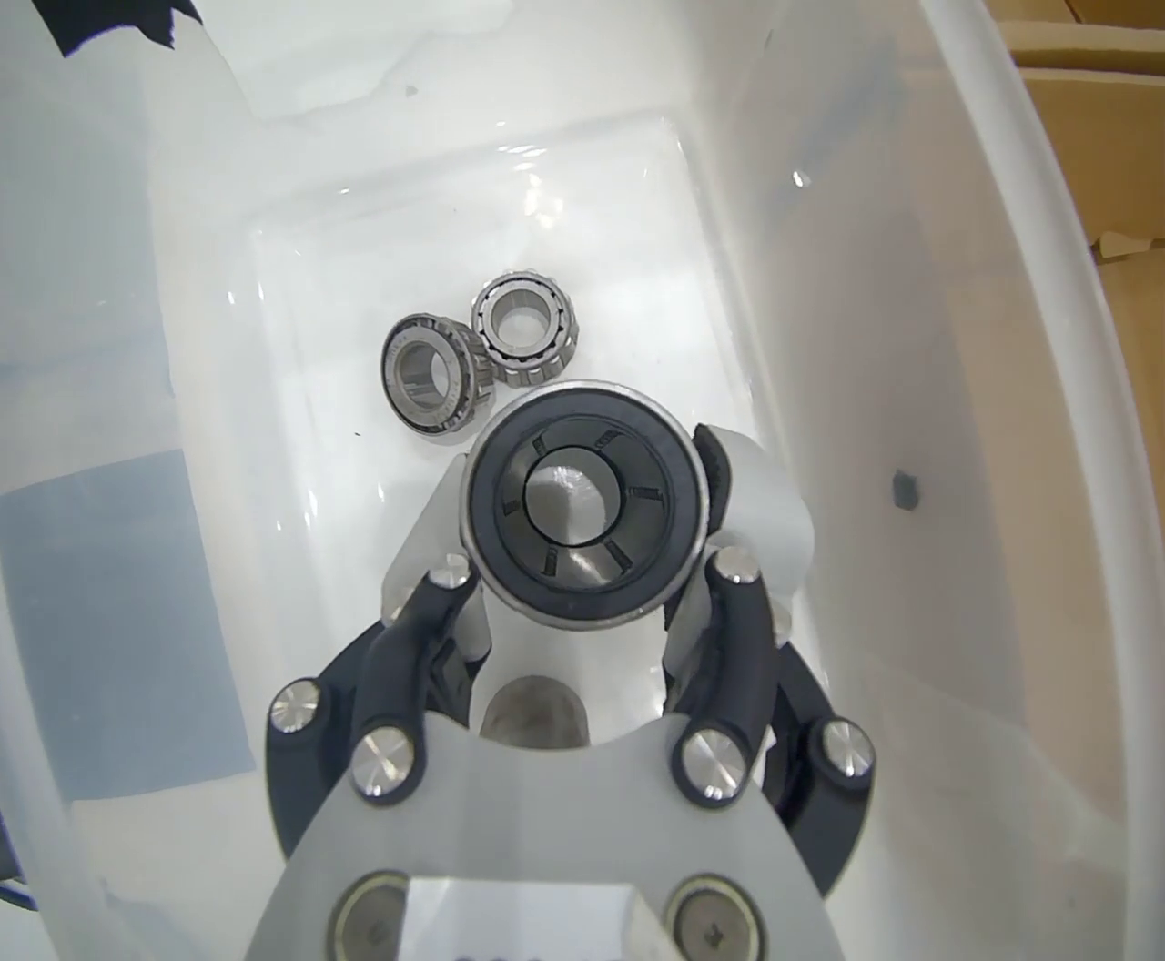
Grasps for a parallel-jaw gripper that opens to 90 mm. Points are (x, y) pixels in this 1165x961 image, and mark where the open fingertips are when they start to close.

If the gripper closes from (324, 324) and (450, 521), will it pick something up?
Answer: No

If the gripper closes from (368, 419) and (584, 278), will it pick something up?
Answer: Yes

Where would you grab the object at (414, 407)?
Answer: [[439, 291], [529, 424]]

